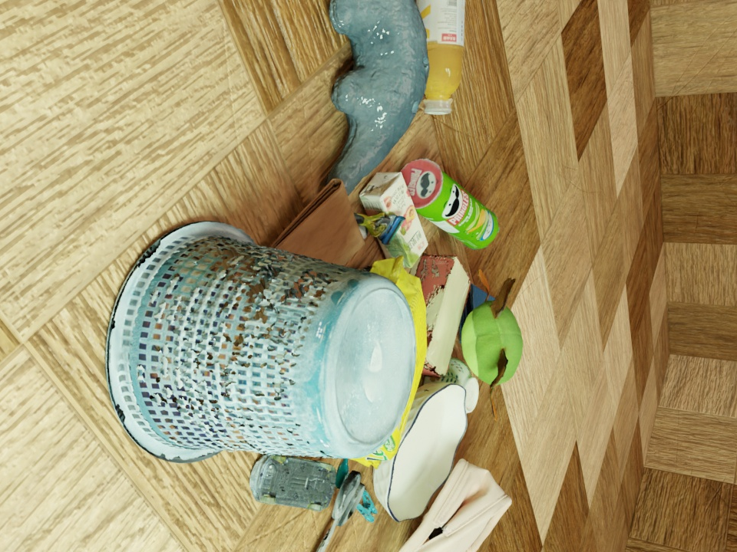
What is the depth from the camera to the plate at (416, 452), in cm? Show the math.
Edge pixels: (461, 385), (388, 514)
Physical span parallel to the image plane: about 20.8 cm
Span in pixels = sqrt((461 - 388)^2 + (514 - 385)^2) = 148 px
Focal length: about 700 px
Depth = focal length * physical span / span in pixels = 700 * 20.8 / 148 = 98.4 cm
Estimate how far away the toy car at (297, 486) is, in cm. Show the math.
Edge pixels: (249, 477), (335, 489)
Physical span parallel to the image plane: about 9.5 cm
Span in pixels = sqrt((335 - 249)^2 + (489 - 477)^2) = 87 px
Depth = focal length * physical span / span in pixels = 700 * 9.5 / 87 = 76.4 cm
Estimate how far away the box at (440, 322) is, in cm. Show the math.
Edge pixels: (436, 255), (443, 375)
Physical span parallel to the image plane: about 17.3 cm
Span in pixels = sqrt((443 - 436)^2 + (375 - 255)^2) = 120 px
Depth = focal length * physical span / span in pixels = 700 * 17.3 / 120 = 100.9 cm
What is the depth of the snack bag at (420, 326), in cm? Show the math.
Edge pixels: (397, 256), (377, 467)
Physical span parallel to the image plane: about 24.8 cm
Span in pixels = sqrt((397 - 377)^2 + (467 - 256)^2) = 212 px
Depth = focal length * physical span / span in pixels = 700 * 24.8 / 212 = 81.9 cm
